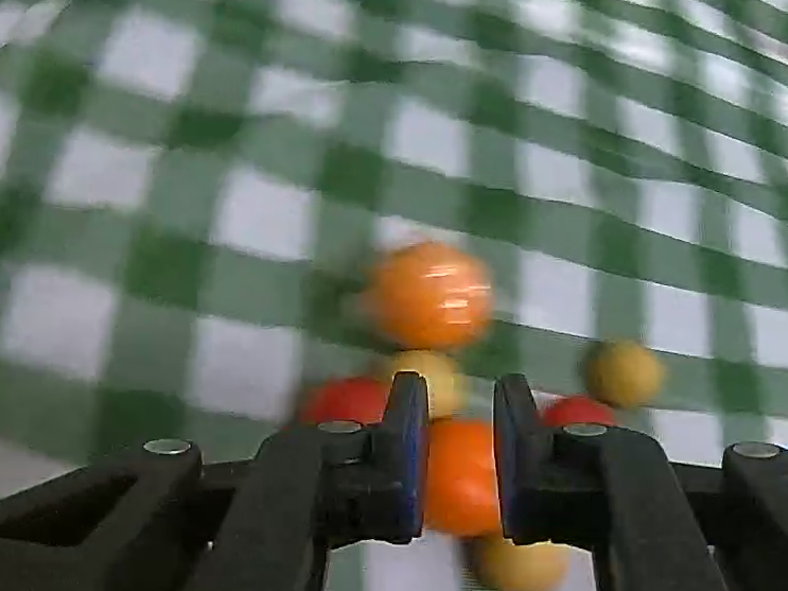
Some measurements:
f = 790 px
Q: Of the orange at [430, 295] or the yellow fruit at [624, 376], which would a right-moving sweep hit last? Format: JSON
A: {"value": "the yellow fruit"}
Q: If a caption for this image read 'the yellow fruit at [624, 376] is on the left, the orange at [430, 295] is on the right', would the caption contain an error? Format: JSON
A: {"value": "yes"}
